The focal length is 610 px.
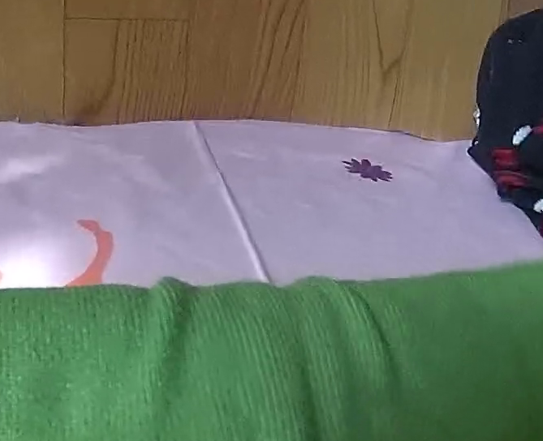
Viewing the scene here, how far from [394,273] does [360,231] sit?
0.124 feet

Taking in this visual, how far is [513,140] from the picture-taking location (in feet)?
1.272

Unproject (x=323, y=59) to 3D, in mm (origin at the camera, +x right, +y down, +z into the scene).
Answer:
(42, -124, 452)

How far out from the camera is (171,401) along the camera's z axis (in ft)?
0.445

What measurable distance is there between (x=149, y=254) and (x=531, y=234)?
0.249 meters

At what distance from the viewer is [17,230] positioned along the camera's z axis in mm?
262

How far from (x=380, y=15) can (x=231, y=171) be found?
0.193m

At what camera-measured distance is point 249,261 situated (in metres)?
0.276

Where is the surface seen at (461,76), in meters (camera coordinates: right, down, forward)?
(0.164, -0.127, 0.491)

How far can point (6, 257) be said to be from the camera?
0.241m

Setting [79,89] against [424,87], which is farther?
[424,87]

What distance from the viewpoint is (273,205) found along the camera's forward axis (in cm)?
32.9

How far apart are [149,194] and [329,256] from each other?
9.9cm

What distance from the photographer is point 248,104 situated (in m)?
0.449

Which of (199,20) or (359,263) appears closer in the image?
(359,263)

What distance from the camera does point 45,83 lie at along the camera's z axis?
1.273ft

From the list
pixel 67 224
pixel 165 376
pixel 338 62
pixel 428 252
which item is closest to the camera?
pixel 165 376

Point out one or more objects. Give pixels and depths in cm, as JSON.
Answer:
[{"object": "green knit cloth", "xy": [165, 418], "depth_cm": 13.3}, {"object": "pink sheet", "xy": [16, 184], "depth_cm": 30.1}]
